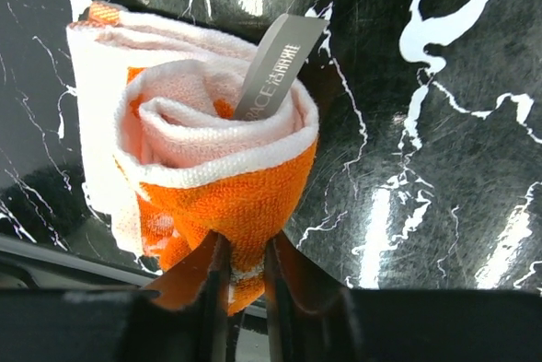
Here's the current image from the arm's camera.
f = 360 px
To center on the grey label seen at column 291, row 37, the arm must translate right.
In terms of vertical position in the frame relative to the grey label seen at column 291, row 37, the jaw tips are further down.
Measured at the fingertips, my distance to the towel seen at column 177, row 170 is 5.8 cm.
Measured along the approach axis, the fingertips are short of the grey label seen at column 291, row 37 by 3.3 cm.
